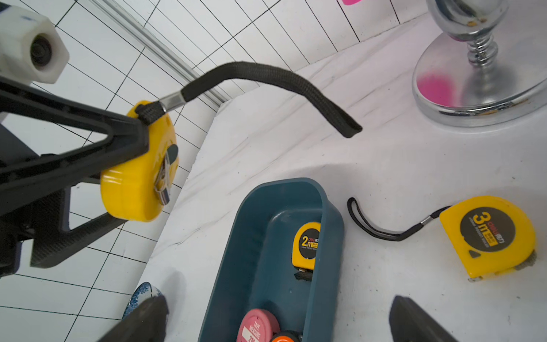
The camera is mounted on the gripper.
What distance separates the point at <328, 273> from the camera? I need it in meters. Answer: 0.258
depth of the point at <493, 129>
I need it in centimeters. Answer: 24.9
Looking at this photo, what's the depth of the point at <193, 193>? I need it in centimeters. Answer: 69.3
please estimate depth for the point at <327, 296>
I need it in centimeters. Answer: 25.4
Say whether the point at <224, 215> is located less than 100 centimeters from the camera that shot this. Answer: Yes.
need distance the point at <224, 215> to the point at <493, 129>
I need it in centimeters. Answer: 45.4
